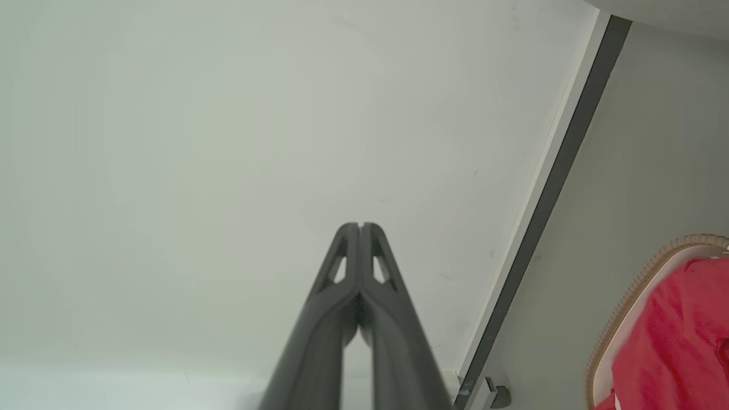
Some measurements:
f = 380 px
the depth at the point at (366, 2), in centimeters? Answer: The point at (366, 2) sits about 57.8 centimeters away.
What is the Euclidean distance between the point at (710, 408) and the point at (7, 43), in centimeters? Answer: ~102.3 centimeters
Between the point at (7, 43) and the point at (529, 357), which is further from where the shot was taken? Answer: The point at (529, 357), by depth.
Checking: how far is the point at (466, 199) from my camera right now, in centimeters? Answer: About 78.3 centimeters from the camera.
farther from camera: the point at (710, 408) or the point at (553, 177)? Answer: That's the point at (553, 177).
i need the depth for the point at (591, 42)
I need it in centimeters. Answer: I'd say 62.0 centimeters.
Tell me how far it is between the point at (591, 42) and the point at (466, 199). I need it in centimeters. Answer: Looks like 35.2 centimeters.
